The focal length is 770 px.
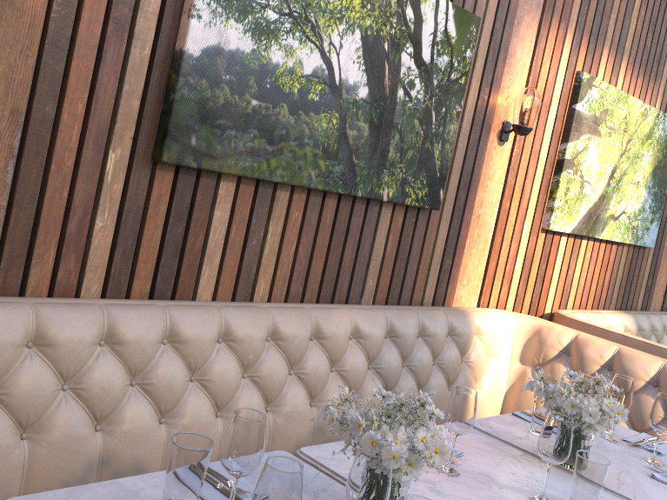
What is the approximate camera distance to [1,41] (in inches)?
90.7

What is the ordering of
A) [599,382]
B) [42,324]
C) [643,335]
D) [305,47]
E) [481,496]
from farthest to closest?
1. [643,335]
2. [305,47]
3. [599,382]
4. [42,324]
5. [481,496]

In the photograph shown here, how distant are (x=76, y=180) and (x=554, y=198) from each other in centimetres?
307

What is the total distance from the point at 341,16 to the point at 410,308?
146 centimetres

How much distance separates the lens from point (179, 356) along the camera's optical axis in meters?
2.75

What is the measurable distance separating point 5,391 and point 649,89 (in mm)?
4711

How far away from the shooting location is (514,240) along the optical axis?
14.9ft

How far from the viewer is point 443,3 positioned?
11.6 ft

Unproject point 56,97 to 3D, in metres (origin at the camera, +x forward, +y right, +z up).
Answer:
(2.45, -0.88, 0.49)

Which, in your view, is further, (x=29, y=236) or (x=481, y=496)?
(x=29, y=236)

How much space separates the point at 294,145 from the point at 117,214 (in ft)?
2.51

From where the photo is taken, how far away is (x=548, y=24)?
430 cm

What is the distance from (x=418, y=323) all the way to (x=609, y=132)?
217cm

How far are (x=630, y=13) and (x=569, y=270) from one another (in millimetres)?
1753

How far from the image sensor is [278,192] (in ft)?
10.5

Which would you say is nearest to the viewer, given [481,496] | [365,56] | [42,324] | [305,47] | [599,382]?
[481,496]

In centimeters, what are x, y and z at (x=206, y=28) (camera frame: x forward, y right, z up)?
(269, -45, 79)

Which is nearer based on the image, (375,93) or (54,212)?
(54,212)

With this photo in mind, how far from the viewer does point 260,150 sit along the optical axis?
299 centimetres

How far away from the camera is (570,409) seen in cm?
241

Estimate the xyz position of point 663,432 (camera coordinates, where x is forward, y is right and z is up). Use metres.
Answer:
(2.72, 1.15, -0.64)

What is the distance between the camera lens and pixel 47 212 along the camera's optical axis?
252 cm

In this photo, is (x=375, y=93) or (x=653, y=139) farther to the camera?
(x=653, y=139)
